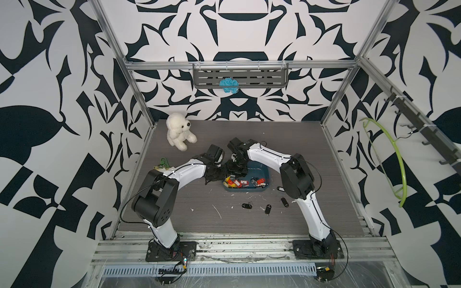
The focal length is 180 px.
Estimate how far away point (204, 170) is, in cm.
65.8
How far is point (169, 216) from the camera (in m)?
0.508
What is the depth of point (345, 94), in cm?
106.3
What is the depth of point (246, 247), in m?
0.767
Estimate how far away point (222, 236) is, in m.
0.817
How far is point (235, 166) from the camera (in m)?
0.861
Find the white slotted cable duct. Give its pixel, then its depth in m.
(304, 267), 0.724 m
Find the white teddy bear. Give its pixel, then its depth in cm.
(178, 127), 95.5 cm
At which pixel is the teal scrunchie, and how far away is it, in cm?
(229, 82), 92.4 cm
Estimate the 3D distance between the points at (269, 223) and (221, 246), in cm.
23.4
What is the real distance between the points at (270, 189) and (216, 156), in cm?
35.6
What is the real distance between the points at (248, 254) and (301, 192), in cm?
37.5
